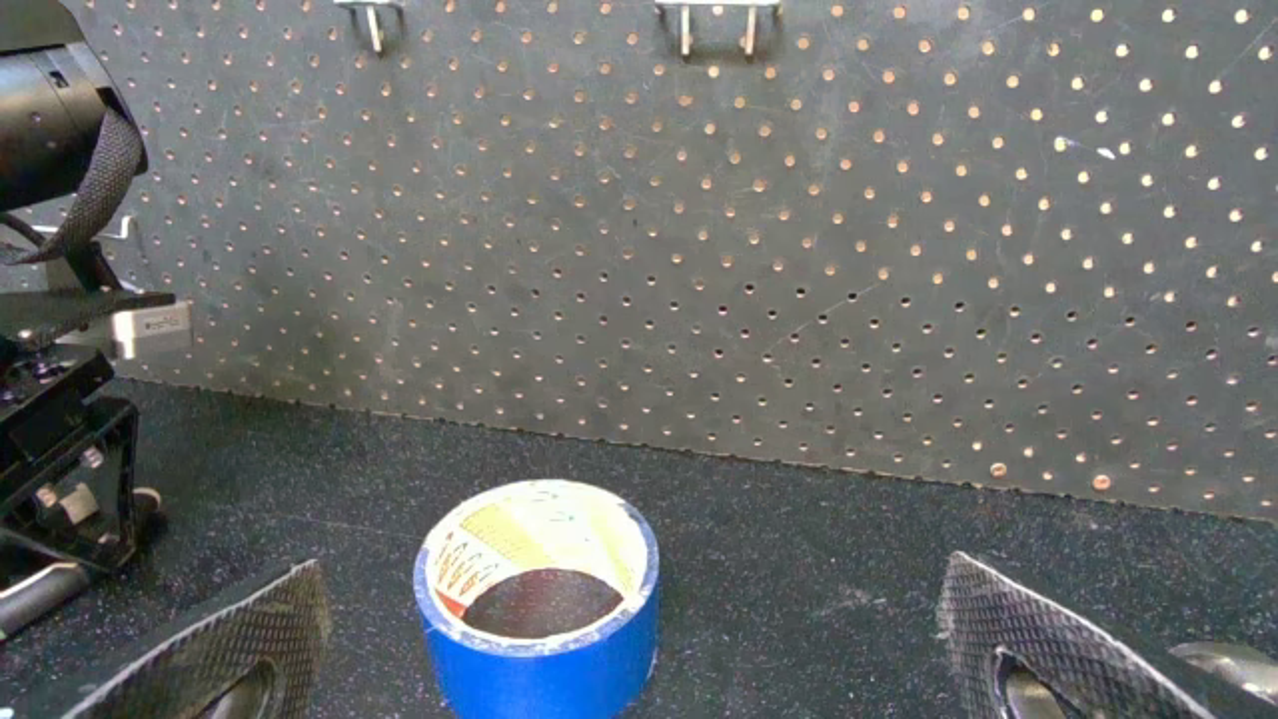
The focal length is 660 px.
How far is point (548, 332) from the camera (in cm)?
37.5
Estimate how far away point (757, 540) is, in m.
0.327
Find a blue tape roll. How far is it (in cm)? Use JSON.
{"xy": [570, 676], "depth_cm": 22.4}
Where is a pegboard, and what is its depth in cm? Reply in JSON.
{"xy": [881, 250], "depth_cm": 31.8}
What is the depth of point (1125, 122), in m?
0.276
